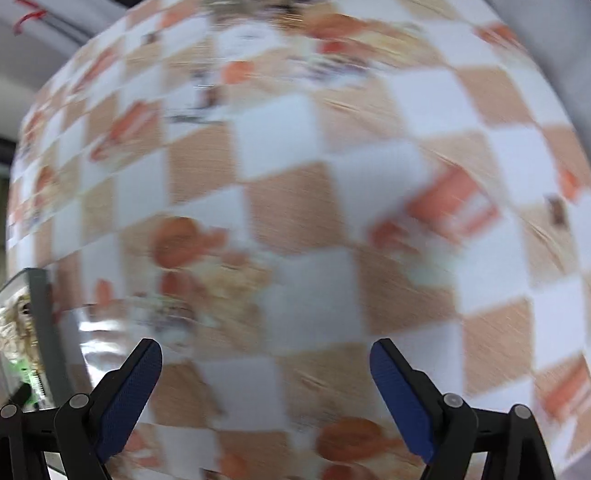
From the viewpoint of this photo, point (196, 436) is 187 millimetres away.
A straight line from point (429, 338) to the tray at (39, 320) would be 398 millimetres long.
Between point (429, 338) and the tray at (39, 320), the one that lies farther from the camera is the tray at (39, 320).
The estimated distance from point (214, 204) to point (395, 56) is 201 millimetres.
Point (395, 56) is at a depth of 194 millimetres.
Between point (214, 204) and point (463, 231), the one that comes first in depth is point (463, 231).
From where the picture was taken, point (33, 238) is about 271 millimetres away.
